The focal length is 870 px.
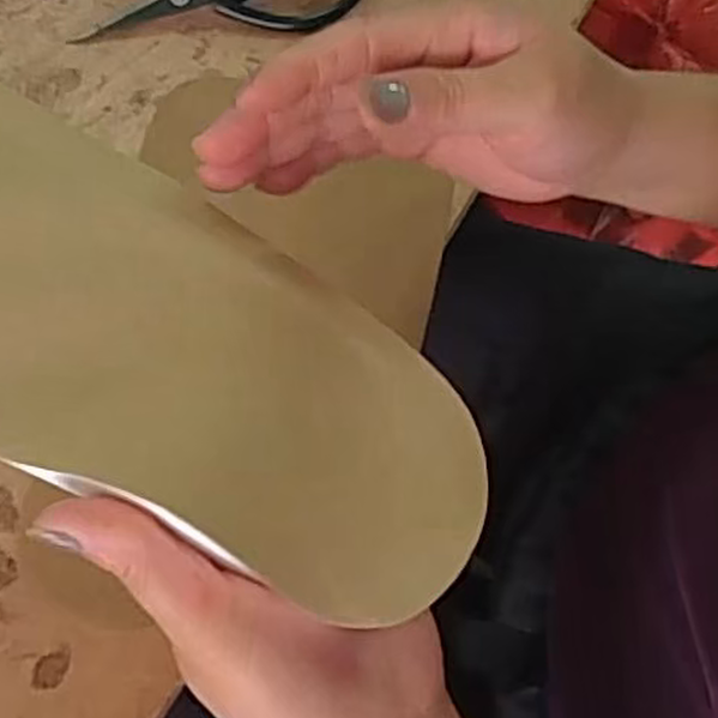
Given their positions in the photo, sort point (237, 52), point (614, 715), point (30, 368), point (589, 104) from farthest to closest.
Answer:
1. point (237, 52)
2. point (614, 715)
3. point (589, 104)
4. point (30, 368)

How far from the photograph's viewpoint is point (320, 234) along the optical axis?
412 mm

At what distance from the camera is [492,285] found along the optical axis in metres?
0.565

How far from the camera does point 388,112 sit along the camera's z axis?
258 millimetres

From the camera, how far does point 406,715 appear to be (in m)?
0.271

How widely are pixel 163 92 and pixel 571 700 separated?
1.183ft

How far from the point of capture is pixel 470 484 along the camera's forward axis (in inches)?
10.57

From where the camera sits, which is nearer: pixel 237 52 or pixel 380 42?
pixel 380 42

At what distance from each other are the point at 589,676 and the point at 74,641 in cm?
21.7

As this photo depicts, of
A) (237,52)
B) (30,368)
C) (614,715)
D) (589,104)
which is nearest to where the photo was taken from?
(30,368)

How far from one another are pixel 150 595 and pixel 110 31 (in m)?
0.354

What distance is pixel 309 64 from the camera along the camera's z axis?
25.6 cm

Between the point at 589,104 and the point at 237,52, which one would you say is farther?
the point at 237,52

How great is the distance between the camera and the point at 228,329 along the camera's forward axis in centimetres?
25.9

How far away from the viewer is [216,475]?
23.1cm

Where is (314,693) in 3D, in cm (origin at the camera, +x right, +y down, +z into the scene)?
(-1.3, 9.0, 25.0)

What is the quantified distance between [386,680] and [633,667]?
0.477 ft

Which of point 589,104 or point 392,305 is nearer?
point 589,104

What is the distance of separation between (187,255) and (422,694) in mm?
150

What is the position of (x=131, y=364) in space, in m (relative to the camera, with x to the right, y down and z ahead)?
(-0.065, 0.001, 0.247)

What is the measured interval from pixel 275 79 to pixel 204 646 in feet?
0.537

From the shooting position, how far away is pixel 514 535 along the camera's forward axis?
46.9 centimetres

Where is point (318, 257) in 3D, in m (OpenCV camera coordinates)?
(-0.020, -0.049, 0.411)
